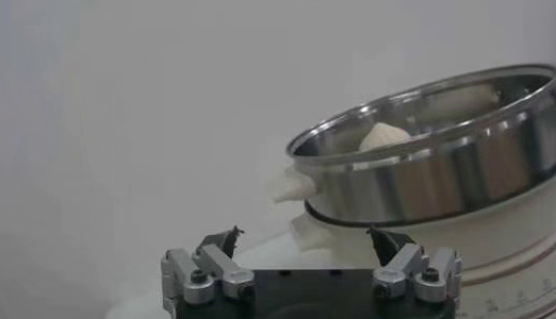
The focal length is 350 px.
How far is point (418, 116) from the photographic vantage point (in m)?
0.491

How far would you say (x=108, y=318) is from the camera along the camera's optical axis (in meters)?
0.652

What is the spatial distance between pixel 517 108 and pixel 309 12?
45.6 centimetres

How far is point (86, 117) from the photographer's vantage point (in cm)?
61.9

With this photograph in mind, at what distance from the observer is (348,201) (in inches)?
13.44

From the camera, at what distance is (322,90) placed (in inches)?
26.80

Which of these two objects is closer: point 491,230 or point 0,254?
point 491,230

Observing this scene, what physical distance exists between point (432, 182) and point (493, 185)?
0.050 m

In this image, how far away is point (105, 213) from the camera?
0.661 m

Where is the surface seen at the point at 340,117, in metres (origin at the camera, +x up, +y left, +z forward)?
(0.061, -0.090, 0.504)

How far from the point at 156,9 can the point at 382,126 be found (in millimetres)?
432

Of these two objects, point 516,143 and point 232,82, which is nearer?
point 516,143

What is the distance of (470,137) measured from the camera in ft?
0.919

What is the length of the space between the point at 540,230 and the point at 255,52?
1.670 ft

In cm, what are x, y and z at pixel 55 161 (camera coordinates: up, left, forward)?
(-0.3, 39.4, 62.6)

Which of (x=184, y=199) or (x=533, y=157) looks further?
(x=184, y=199)

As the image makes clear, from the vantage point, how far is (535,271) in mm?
311
